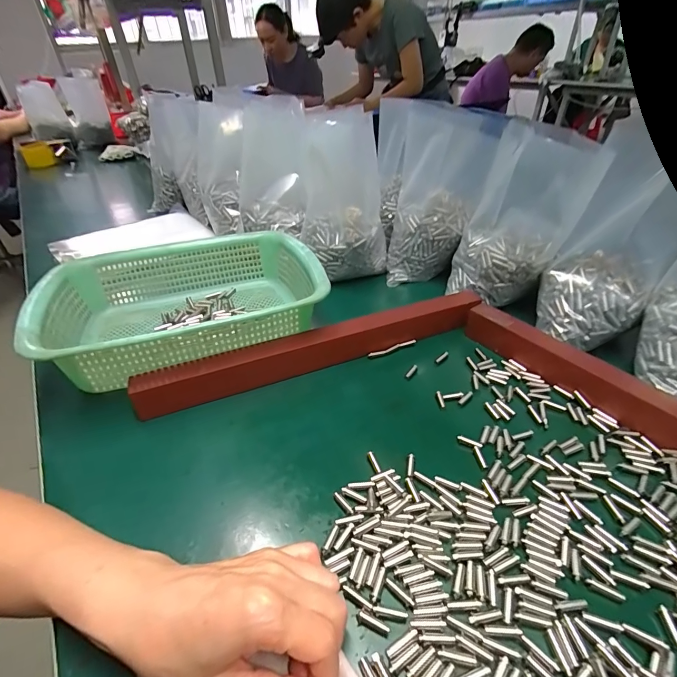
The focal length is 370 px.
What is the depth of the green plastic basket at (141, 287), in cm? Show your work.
Edge pixels: (13, 343), (327, 275)
True size ≈ 39.0 cm
Apparent size = √((327 - 13)² + (343 - 275)²) = 321 px
Distance = focal length × true size / apparent size = 370 × 39.0 / 321 = 45.0 cm
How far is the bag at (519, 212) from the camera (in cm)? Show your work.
Edge pixels: (564, 129), (493, 306)
True size ≈ 23.7 cm
Apparent size = √((564 - 493)² + (306 - 129)²) = 191 px
Distance = focal length × true size / apparent size = 370 × 23.7 / 191 = 45.9 cm
